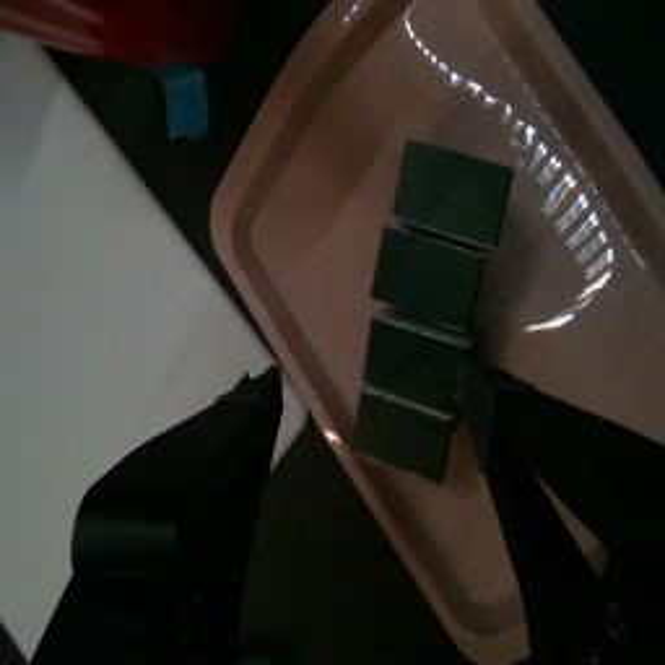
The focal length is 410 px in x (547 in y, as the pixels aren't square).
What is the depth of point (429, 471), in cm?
15.8
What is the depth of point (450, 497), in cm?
19.5
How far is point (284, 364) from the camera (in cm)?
19.9
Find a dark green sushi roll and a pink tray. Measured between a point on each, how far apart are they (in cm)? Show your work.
Dark green sushi roll: at (424, 310), depth ≈ 15.4 cm
Pink tray: at (494, 546), depth ≈ 19.3 cm
Difference in the image plane ≈ 9.3 cm
Depth difference = 19.3 - 15.4 = 3.9 cm
Straight-line distance = sqrt(difference in the image plane^2 + depth difference^2) = sqrt(9.3^2 + 3.9^2) = 10.1 cm
